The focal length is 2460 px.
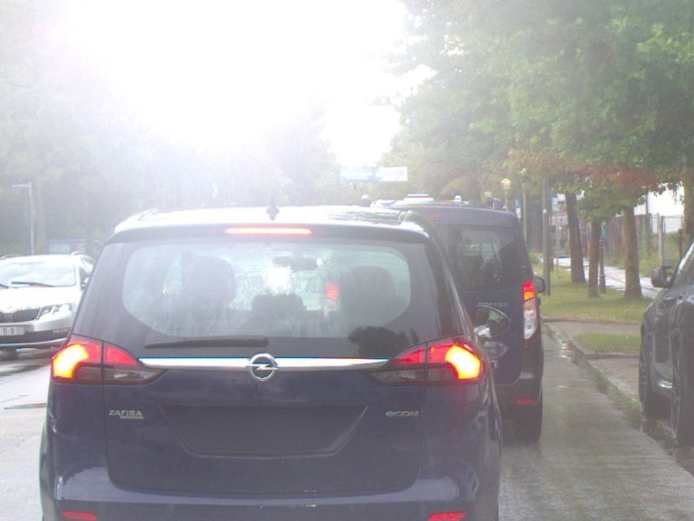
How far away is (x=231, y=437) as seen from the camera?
8.98 meters

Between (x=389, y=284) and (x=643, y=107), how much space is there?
2111 centimetres

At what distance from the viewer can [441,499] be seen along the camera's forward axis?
898cm

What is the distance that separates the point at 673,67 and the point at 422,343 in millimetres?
23034

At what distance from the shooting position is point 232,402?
9026mm

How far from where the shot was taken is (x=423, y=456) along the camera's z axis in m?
8.95

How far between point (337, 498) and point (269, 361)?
1.82 ft

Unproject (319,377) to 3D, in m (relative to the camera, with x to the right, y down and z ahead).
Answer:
(-0.10, 0.43, 9.00)

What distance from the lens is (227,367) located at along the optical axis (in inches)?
353

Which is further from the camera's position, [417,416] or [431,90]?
[431,90]

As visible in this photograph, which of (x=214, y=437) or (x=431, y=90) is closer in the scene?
(x=214, y=437)

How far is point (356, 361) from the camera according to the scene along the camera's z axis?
904 centimetres

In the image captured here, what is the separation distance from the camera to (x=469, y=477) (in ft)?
29.6

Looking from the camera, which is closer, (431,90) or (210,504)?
(210,504)

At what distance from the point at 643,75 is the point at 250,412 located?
21.2 m

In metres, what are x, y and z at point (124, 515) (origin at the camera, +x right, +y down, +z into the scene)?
(-0.81, 0.92, 8.96)

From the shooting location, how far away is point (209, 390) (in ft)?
29.5

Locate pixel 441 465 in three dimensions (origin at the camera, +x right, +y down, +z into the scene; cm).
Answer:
(34, 74, 895)

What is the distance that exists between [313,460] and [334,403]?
8.7 inches

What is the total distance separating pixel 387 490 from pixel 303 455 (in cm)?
35

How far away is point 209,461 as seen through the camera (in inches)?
355
